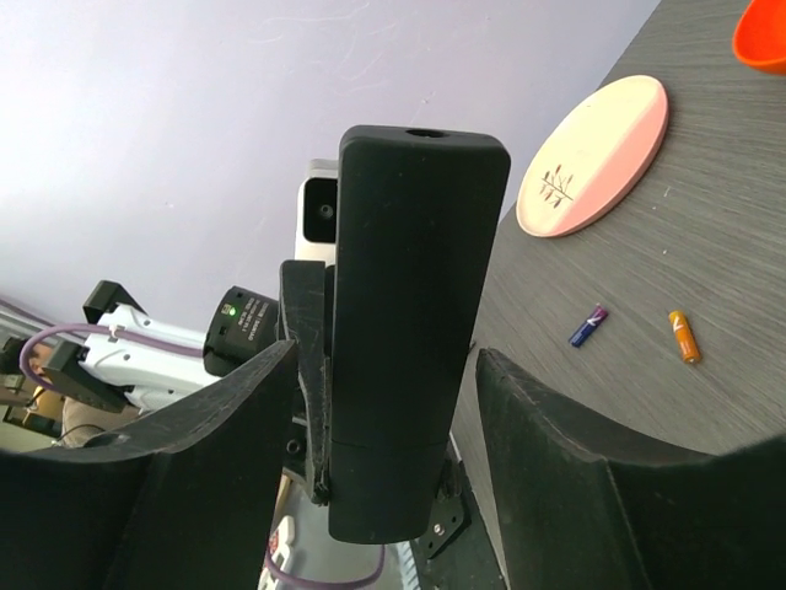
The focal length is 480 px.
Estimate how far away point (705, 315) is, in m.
0.347
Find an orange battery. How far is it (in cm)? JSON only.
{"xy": [683, 334], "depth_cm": 34.5}
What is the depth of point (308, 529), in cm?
75.5
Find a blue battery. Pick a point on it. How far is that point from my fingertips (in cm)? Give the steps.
Where the fingertips would meet: at (385, 352), depth ≈ 14.9 cm
Blue battery: at (591, 325), depth ≈ 43.2 cm
Forward = object depth − fingertip depth = 43.2 − 14.9 = 28.3 cm
Right of the fingertips ≈ 18.0 cm
Down from the fingertips ≈ 0.9 cm
Distance = √(forward² + right² + down²) = √(28.3² + 18.0² + 0.9²) = 33.6 cm
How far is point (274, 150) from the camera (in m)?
0.658
